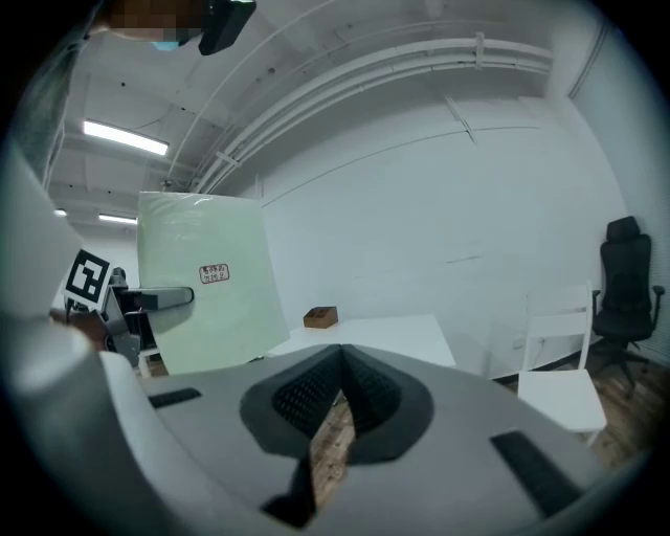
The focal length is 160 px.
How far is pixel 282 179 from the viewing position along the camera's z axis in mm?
1799

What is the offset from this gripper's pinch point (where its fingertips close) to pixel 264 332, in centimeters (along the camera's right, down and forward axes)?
(-14.7, 8.7, 19.4)

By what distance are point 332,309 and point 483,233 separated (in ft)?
3.991

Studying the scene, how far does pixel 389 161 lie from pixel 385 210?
0.470 meters

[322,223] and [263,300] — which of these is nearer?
[263,300]

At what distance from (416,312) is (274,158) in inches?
99.38

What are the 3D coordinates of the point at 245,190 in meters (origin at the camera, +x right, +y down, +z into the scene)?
(-1.482, -1.224, 2.194)

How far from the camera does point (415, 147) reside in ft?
3.604

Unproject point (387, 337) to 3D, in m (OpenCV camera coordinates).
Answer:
(0.236, 0.338, 0.687)

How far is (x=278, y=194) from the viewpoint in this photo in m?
1.799

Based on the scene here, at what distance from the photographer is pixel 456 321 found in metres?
0.957

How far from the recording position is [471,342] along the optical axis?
0.892 metres

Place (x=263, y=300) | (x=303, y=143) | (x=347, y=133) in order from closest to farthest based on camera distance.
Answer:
(x=263, y=300)
(x=347, y=133)
(x=303, y=143)

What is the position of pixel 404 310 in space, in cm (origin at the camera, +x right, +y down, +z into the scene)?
(51.6, 34.3, 113.9)

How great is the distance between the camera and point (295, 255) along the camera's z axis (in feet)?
5.358

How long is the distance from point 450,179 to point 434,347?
120.6 centimetres

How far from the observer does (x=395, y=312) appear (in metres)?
1.171

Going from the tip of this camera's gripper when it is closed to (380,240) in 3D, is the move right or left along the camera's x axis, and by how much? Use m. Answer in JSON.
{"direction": "right", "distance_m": 0.354}

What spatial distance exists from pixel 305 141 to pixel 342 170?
0.808m

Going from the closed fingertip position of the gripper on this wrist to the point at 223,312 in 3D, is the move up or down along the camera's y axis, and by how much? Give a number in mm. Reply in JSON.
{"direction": "down", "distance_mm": 32}

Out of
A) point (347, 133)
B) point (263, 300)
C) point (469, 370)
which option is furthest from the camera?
point (347, 133)

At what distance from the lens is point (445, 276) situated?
1.013 meters

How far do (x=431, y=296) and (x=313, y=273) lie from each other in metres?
1.052

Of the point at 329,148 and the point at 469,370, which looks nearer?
the point at 469,370

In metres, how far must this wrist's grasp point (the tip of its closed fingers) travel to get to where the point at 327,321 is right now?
0.943

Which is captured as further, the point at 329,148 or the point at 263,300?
the point at 329,148

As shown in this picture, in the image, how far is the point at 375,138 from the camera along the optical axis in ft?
4.137
